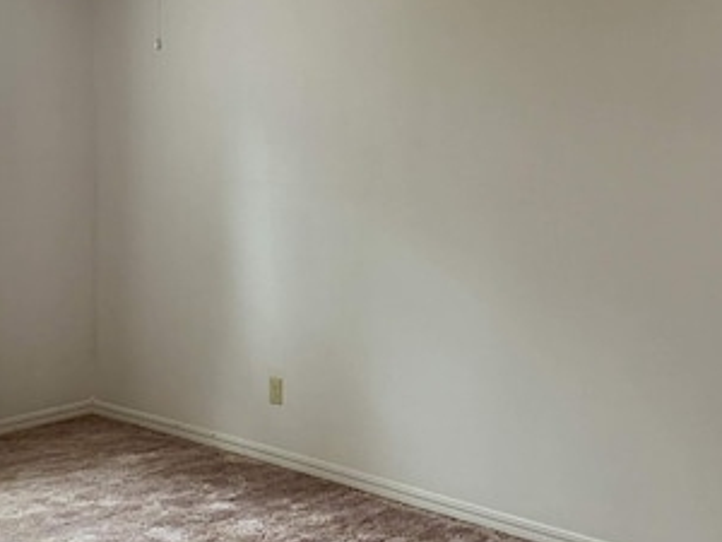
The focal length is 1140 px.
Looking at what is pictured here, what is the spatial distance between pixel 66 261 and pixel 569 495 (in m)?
2.70

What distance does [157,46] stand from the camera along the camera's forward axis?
5181 millimetres

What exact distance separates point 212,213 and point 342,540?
5.53ft

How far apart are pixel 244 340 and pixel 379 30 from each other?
150 cm

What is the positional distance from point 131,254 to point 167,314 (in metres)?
0.37

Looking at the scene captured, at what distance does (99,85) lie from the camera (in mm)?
5465

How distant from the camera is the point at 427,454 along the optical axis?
14.4ft

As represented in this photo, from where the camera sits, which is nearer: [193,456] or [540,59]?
[540,59]

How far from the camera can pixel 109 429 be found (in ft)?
17.5

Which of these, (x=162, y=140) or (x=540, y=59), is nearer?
(x=540, y=59)

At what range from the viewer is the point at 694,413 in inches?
146

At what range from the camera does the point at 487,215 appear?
13.6 ft

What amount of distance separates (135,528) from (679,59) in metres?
2.45

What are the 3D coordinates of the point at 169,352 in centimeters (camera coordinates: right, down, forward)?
(-90, 38, 532)

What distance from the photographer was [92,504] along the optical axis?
432cm

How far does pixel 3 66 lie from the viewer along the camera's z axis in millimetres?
5071

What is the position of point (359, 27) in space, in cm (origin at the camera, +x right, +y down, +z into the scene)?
(-1, -95, 444)

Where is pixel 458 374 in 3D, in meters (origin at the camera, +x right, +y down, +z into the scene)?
(0.35, 0.38, 4.27)

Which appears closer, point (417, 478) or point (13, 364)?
point (417, 478)

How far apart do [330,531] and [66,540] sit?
926 mm

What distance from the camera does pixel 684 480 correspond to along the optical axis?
148 inches
